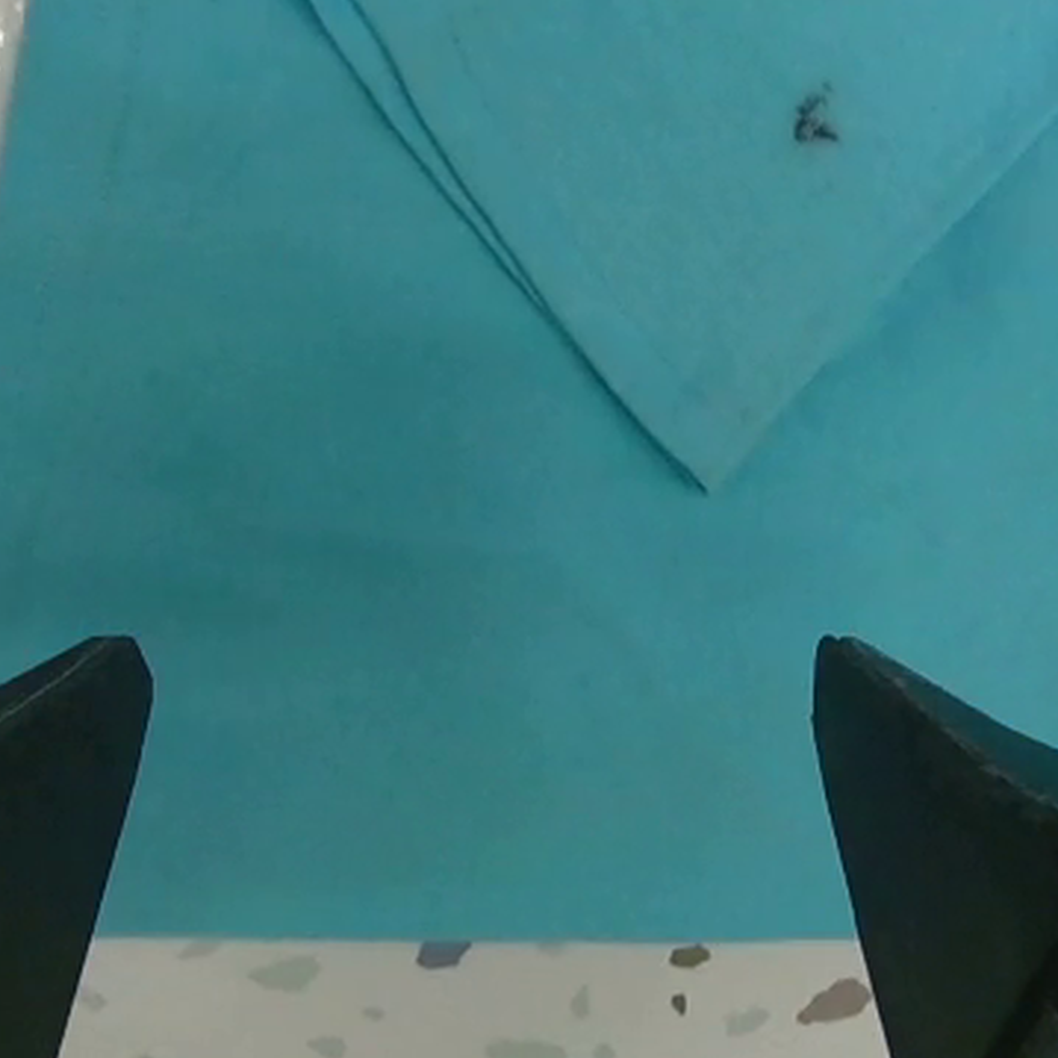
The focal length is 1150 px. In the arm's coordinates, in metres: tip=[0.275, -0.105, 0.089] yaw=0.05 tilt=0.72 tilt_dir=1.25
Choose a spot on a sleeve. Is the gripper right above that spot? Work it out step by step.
Sleeve: at (755, 107)
Going straight down, the gripper lands at: (364, 525)
Error right in the picture ~ 0.080 m
Error up in the picture ~ 0.081 m
Picture right, in the arm's axes = (cos(yaw), sin(yaw)) = (cos(0.05), sin(0.05)) = (0.999, 0.050)
Picture up, in the arm's axes = (-sin(yaw), cos(yaw)) = (-0.050, 0.999)
Move = error right * picture right + error up * picture up = 0.080 * (0.999, 0.050) + 0.081 * (-0.050, 0.999) = (0.076, 0.085) m
Target = tip + move = (0.275, -0.105) + (0.076, 0.085) = (0.351, -0.020) m
Distance to move = sqrt(0.076**2 + 0.085**2) = 0.114 m
Lined up (within 0.02 m)? 0.114 >= 0.02, so no
